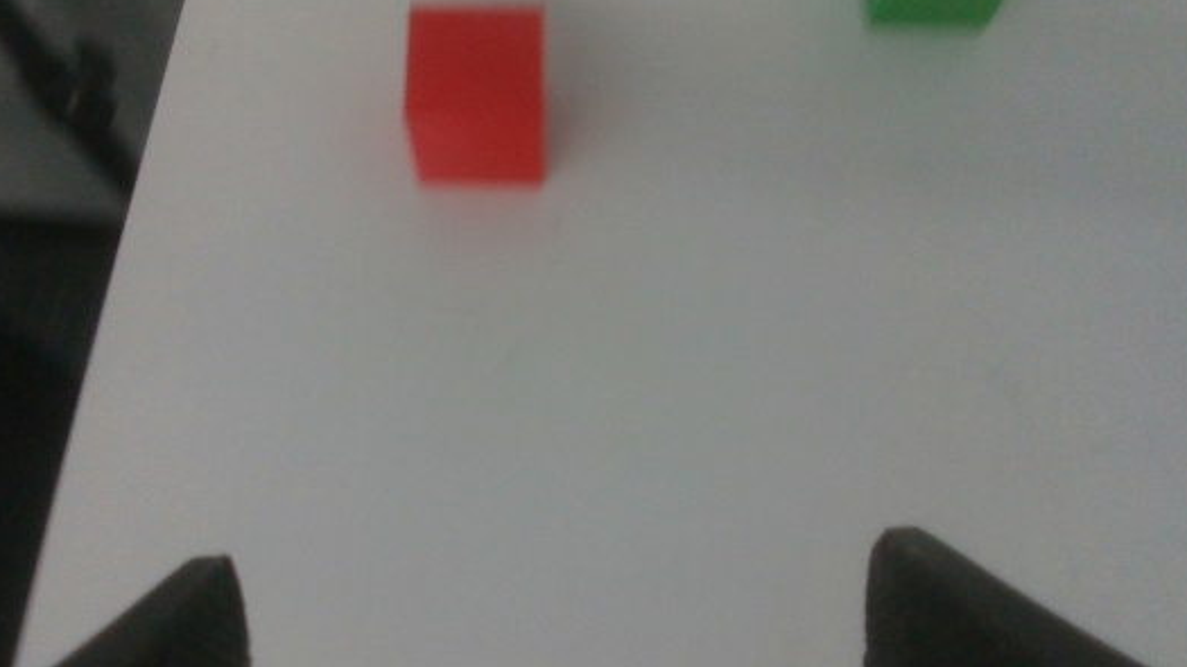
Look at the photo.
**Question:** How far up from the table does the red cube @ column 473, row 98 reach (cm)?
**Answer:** 5

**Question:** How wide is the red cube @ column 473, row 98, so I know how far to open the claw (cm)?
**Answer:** 5

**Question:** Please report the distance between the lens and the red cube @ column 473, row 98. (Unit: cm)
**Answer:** 36

